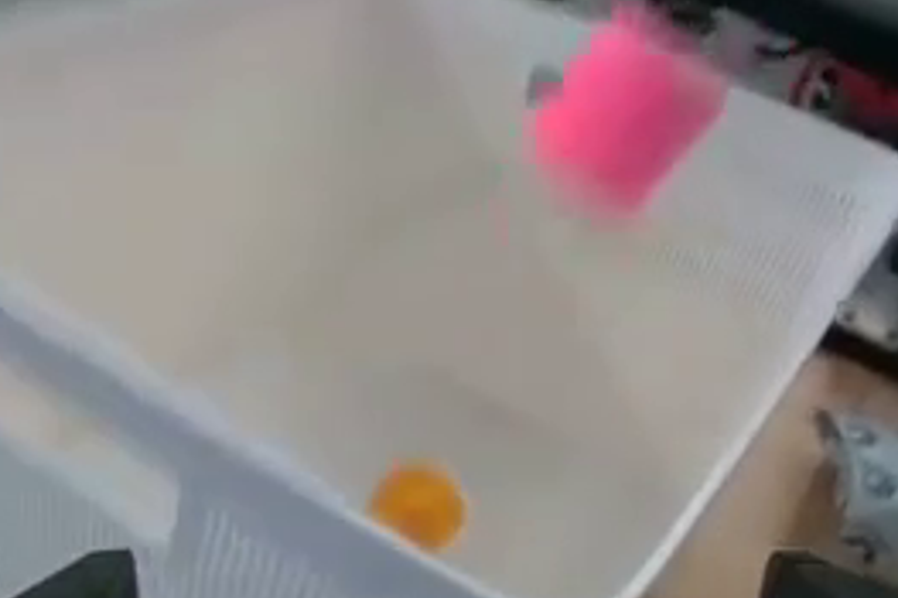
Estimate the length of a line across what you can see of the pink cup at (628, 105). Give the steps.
True size ≈ 6.2 cm
Edge pixels: (557, 180), (689, 41)
Apparent size = √((689 - 557)² + (180 - 41)²) = 192 px
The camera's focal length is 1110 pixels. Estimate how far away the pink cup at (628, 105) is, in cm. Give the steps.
Distance from the camera = focal length · true size / apparent size = 1110 · 6.2 / 192 = 35.8 cm
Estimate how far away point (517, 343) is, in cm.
61.9
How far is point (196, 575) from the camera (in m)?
0.292
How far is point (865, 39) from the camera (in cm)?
87.5
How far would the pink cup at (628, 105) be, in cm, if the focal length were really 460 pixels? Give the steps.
Distance from the camera = focal length · true size / apparent size = 460 · 6.2 / 192 = 14.9 cm
